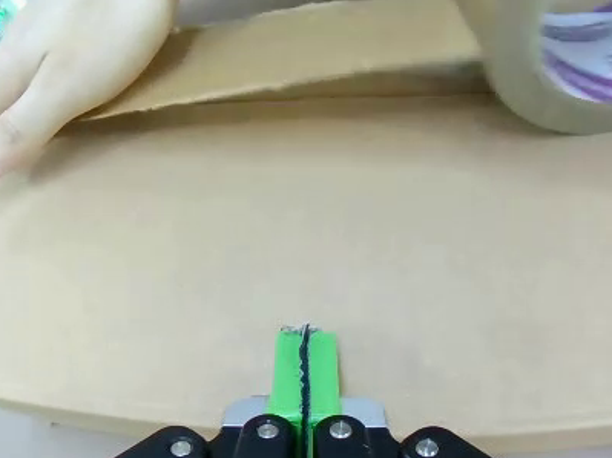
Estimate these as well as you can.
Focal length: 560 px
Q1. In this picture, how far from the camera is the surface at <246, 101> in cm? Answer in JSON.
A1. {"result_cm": 21.3}

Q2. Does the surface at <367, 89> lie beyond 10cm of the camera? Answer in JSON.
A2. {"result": true}

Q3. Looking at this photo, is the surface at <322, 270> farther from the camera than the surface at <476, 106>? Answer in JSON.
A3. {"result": false}

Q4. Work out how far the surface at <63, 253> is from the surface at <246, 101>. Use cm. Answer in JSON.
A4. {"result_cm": 9.0}

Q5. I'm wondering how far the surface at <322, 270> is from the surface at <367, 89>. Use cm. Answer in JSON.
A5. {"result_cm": 7.6}

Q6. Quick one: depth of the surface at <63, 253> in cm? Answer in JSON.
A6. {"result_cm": 18.5}

